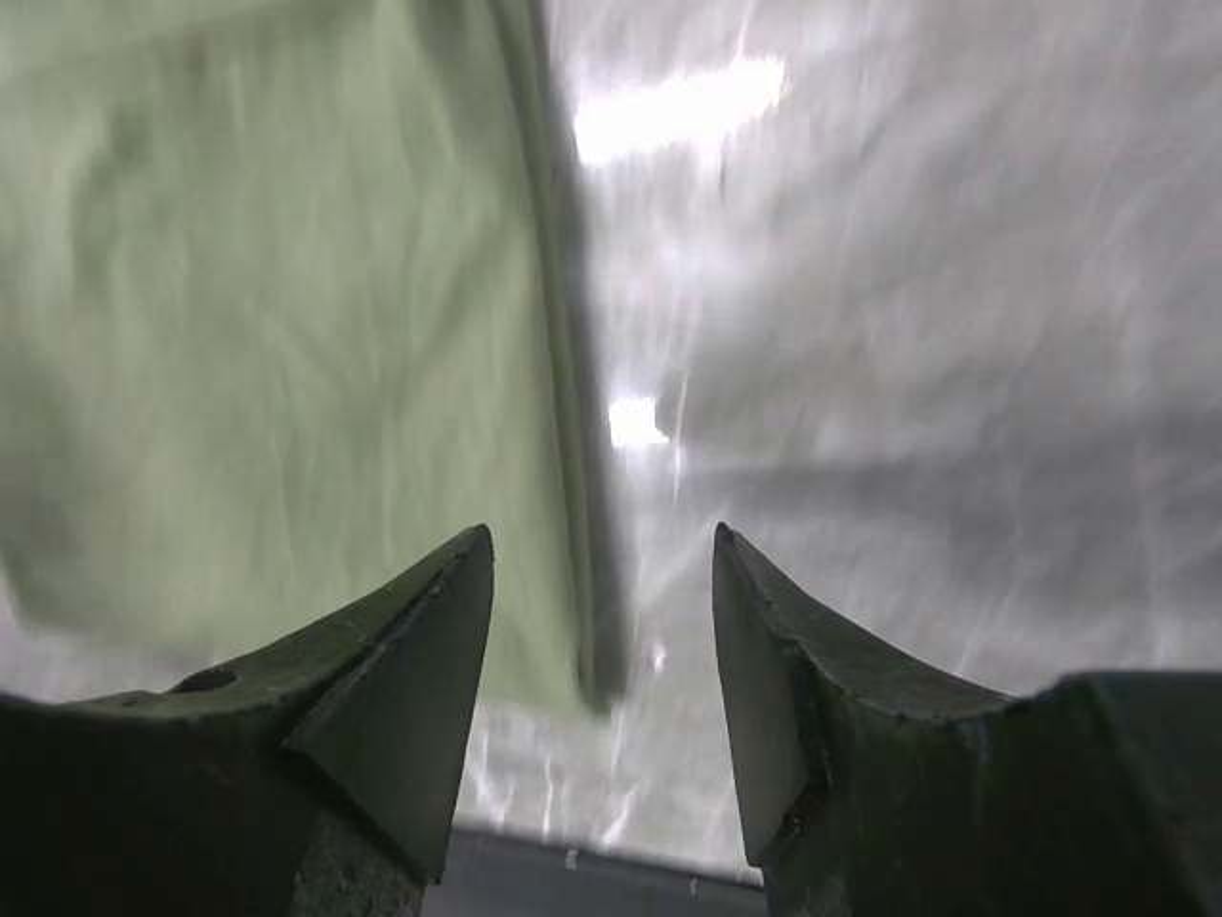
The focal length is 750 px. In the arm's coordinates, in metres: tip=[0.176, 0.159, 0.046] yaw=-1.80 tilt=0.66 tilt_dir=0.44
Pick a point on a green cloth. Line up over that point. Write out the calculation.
Green cloth: pixel (287, 358)
Going straight down, the gripper lands at: (673, 480)
Error right in the picture ≈ -0.123 m
Error up in the picture ≈ 0.018 m
Picture right, in the arm's axes = (cos(yaw), sin(yaw)) = (cos(-1.80), sin(-1.80)) = (-0.227, -0.974)
Picture up, in the arm's axes = (-sin(yaw), cos(yaw)) = (0.974, -0.227)
Move = error right × picture right + error up × picture up = -0.123 × (-0.227, -0.974) + 0.018 × (0.974, -0.227) = (0.045, 0.116) m
New position = tip + move = (0.176, 0.159) + (0.045, 0.116) = (0.221, 0.275) m
Distance to move = √(0.045² + 0.116²) = 0.124 m
Lined up before moving (within 0.02 m)? 0.124 ≥ 0.02, so no
